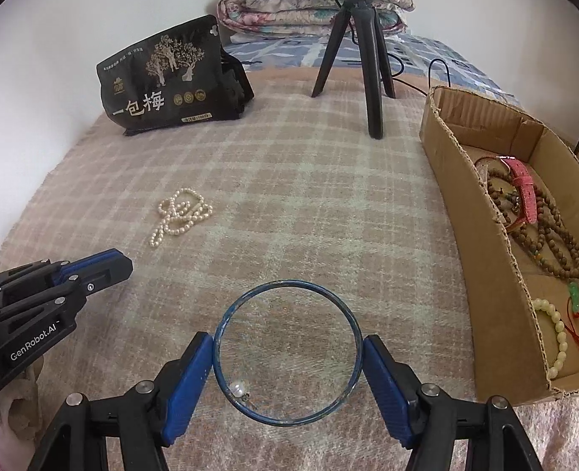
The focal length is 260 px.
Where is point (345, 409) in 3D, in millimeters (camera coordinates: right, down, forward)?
(29, 86, 107)

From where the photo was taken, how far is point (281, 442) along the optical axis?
100 mm

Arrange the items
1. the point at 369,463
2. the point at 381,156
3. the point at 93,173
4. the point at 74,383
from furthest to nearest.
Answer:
1. the point at 93,173
2. the point at 381,156
3. the point at 74,383
4. the point at 369,463

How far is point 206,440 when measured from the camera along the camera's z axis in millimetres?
102

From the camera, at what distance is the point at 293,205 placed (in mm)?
196

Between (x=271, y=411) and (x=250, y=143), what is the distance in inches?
9.45

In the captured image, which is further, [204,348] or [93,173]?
[93,173]

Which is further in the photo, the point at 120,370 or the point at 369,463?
the point at 120,370

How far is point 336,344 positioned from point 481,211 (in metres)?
0.107

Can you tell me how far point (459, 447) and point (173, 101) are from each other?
0.445 meters

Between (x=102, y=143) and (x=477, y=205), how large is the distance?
0.525 m

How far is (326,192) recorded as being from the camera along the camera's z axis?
7.90 inches

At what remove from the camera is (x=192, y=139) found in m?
0.290

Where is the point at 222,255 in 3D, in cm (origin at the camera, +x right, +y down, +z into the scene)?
(-4.6, 1.3, 17.5)

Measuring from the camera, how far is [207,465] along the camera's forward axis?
9.2 centimetres

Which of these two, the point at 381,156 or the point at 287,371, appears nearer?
the point at 287,371

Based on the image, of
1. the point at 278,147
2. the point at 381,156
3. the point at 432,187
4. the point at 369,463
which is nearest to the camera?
the point at 369,463

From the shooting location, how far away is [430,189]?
19.2cm

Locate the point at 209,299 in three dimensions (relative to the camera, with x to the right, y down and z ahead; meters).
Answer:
(-0.051, 0.039, 0.155)

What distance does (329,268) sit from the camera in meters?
0.158

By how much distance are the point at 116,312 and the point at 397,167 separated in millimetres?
259

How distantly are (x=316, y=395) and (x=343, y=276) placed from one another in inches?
2.81

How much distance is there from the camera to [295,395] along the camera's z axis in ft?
0.377
